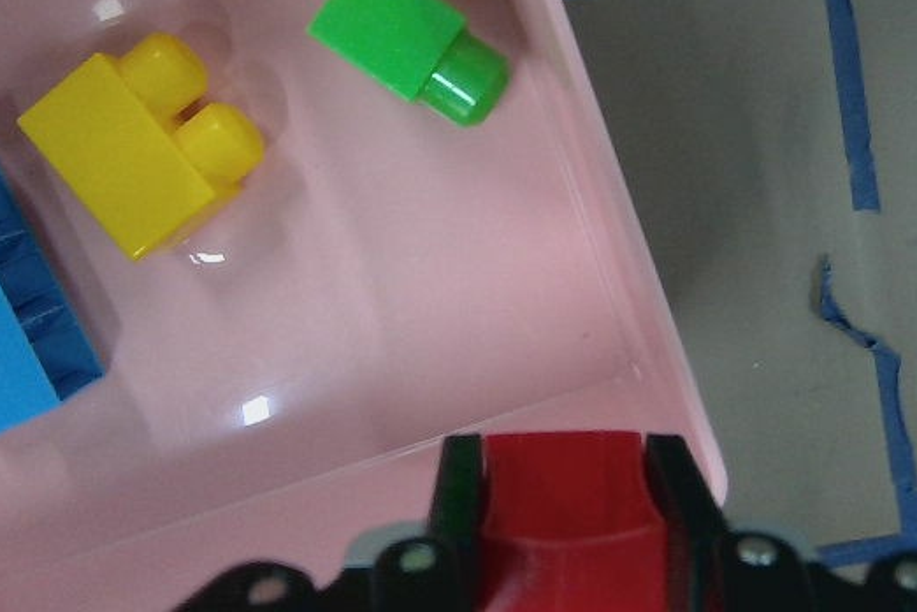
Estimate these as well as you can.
| the yellow block at 150,173 grip opening | 55 millimetres. |
